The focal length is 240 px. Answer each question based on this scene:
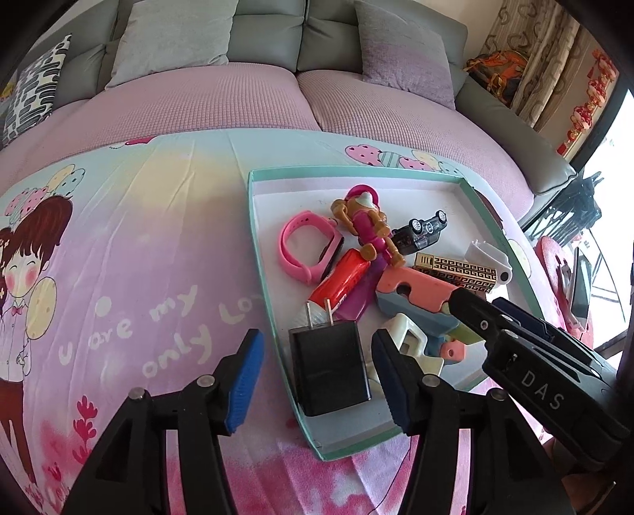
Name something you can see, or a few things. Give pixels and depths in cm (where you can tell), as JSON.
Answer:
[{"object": "red tube", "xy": [341, 277], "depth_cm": 16.7}, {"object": "teal-rimmed white tray", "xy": [262, 254]}, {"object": "pink band", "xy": [301, 246]}, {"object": "black charger", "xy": [329, 365], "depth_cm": 12.6}]

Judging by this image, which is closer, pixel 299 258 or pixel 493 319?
pixel 493 319

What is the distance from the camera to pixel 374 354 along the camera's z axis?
4.29 inches

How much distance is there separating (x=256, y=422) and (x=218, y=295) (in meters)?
0.10

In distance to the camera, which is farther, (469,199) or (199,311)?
(469,199)

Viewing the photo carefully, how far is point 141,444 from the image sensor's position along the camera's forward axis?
44 millimetres

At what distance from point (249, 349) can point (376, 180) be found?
226 mm

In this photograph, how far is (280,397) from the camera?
0.14m

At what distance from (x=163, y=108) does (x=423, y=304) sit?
504mm

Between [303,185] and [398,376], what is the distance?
0.20 metres

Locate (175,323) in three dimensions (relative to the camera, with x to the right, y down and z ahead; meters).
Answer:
(-0.103, 0.037, 0.154)

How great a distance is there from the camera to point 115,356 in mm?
128

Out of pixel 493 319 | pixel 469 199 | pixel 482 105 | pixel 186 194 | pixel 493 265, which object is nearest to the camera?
pixel 493 319

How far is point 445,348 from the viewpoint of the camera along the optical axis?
159 millimetres

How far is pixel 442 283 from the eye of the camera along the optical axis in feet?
0.55

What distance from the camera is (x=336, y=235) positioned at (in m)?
0.19

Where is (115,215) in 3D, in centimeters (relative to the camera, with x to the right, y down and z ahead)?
(-20.3, -5.8, 17.9)

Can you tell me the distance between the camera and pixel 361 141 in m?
0.33
